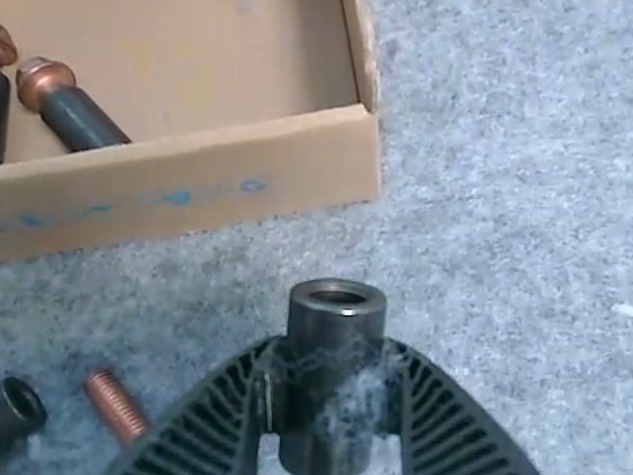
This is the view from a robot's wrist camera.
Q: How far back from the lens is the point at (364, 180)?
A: 0.191 metres.
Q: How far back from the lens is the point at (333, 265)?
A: 0.200 metres.
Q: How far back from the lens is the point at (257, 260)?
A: 0.205 metres.
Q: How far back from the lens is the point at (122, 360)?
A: 0.199 metres.
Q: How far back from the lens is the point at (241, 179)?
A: 0.180 metres.
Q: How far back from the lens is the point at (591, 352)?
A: 0.177 metres.
